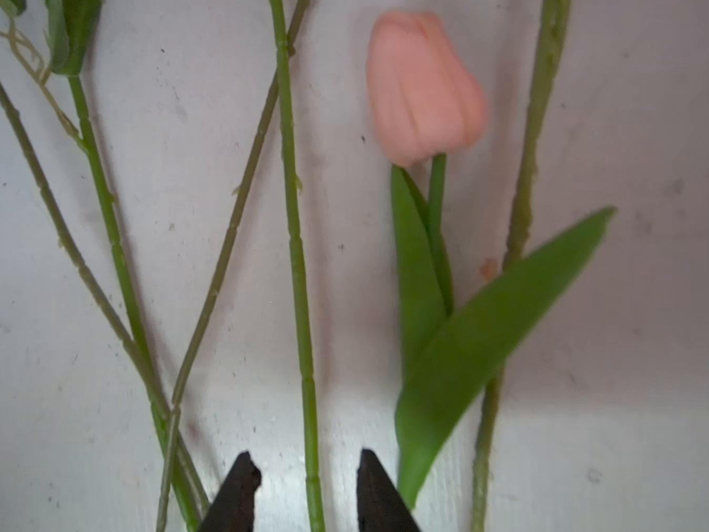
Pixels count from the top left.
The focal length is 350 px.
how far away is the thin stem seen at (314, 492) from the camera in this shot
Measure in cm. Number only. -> 14.6
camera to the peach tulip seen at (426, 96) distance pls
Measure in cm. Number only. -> 11.1
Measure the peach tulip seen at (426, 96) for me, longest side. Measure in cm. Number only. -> 4.5
